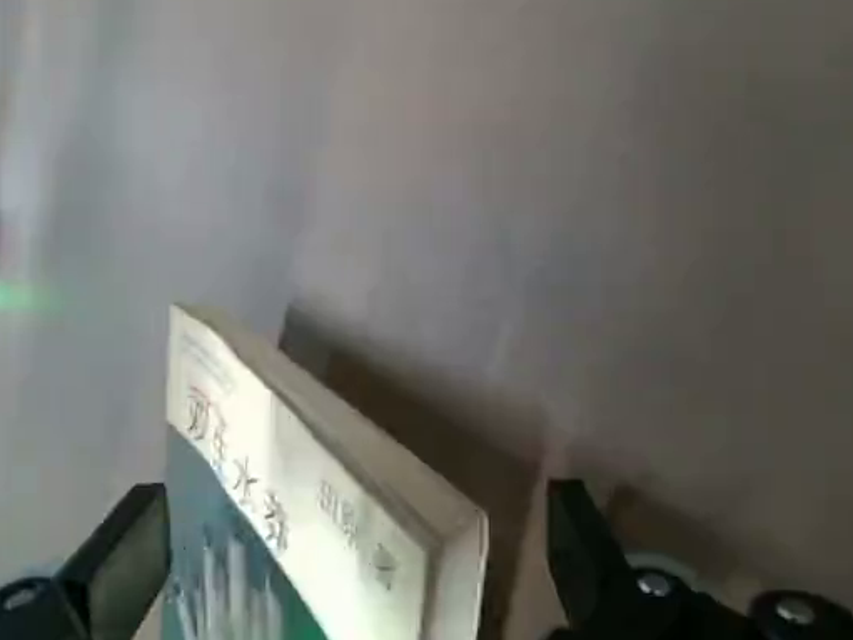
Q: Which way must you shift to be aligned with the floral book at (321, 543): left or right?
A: Left.
